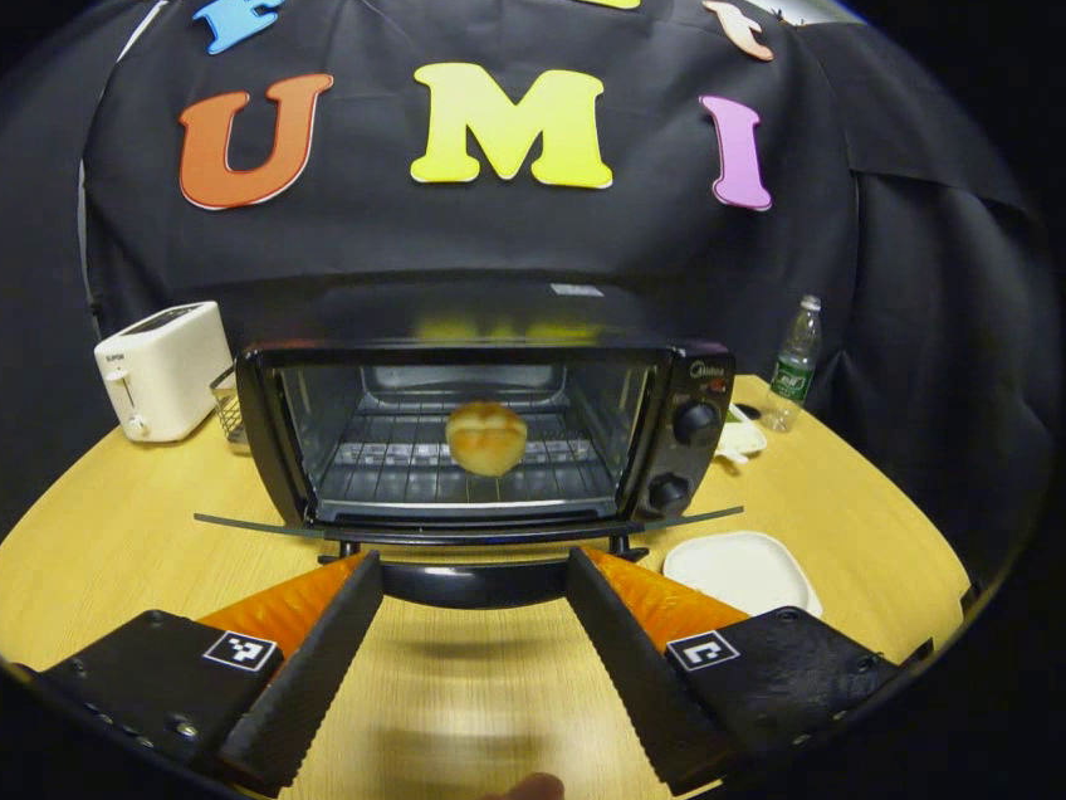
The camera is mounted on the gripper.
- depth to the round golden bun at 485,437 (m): 0.30
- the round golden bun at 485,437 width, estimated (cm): 6
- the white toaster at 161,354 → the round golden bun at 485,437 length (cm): 39
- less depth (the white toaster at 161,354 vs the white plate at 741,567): white plate
